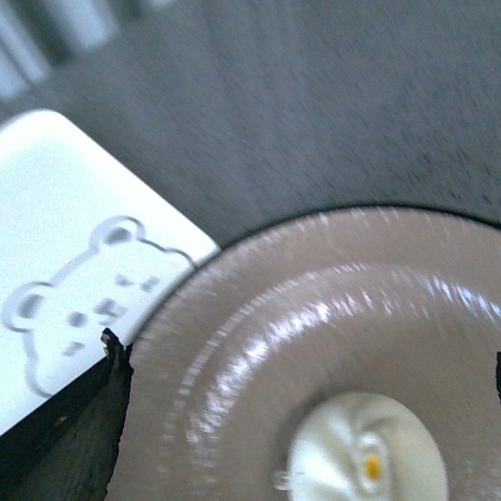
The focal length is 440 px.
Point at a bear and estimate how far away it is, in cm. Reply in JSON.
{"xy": [110, 285], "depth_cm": 27.6}
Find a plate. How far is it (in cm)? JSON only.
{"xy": [398, 304], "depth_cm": 19.9}
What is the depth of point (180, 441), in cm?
17.9
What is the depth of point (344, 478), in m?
0.157
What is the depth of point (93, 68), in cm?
43.6
